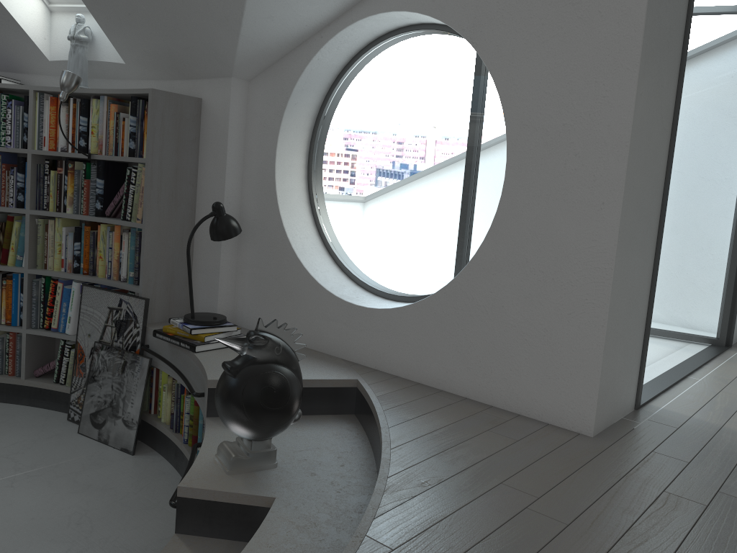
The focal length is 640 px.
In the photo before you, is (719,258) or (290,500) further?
(719,258)

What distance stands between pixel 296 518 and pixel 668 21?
7.75ft

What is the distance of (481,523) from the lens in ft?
5.85

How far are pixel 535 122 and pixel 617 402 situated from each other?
124 cm

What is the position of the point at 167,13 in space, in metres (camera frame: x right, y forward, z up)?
(-1.07, 3.39, 1.30)

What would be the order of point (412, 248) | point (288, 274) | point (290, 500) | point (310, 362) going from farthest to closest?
point (412, 248) → point (288, 274) → point (310, 362) → point (290, 500)

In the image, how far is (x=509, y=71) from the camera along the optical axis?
2.72 meters

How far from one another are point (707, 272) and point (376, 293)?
79.6ft

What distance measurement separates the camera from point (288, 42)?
3.45m

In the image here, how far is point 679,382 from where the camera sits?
11.4 ft

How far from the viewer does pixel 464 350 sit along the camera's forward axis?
2.89 meters

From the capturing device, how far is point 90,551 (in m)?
2.66

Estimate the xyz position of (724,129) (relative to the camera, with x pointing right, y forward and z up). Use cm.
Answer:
(1324, 2373, 474)

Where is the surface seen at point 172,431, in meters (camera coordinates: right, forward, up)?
(-1.08, 3.53, -0.96)

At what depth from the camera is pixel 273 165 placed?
3.68 meters

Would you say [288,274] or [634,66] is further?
[288,274]

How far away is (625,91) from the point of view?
2414 mm

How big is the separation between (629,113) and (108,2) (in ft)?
9.22

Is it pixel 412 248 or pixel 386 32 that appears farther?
pixel 412 248

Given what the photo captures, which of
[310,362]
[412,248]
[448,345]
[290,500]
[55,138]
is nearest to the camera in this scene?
[290,500]

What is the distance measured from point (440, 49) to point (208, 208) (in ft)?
102

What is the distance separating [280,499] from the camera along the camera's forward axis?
2.17 meters

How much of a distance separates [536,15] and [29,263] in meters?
3.38
